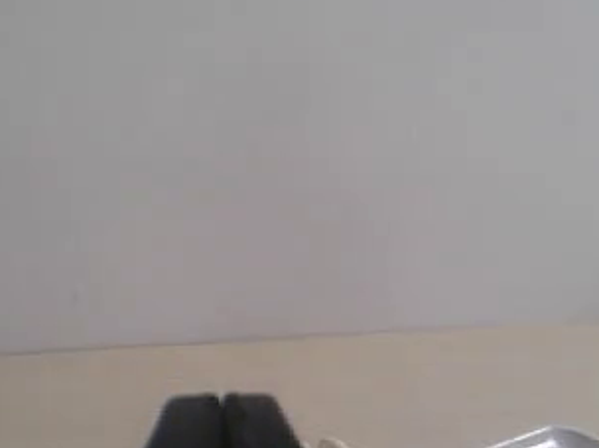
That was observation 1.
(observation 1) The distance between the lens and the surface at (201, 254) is 74.9 cm.
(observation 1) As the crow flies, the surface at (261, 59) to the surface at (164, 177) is 11.2 cm.
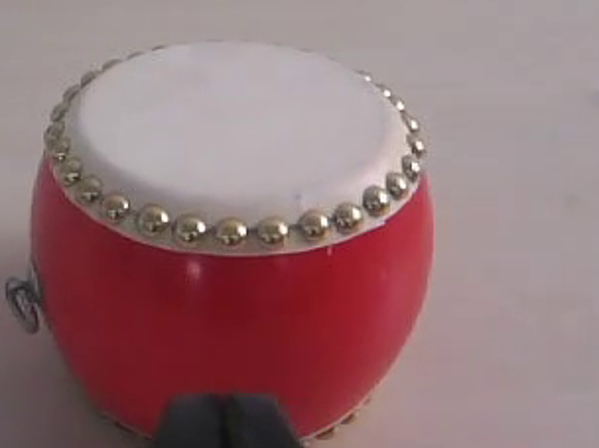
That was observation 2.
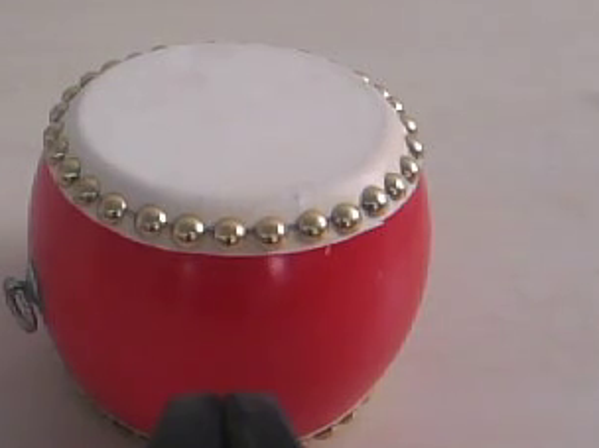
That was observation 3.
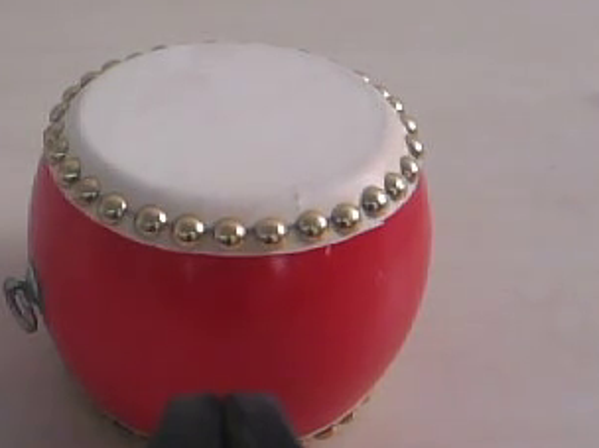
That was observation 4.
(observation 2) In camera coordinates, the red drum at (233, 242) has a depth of 27.2 cm.
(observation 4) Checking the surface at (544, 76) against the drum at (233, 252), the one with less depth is the drum at (233, 252).
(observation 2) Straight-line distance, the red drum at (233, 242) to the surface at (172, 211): 2.0 cm.
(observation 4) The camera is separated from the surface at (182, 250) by 27.4 cm.
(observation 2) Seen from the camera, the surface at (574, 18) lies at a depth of 65.1 cm.
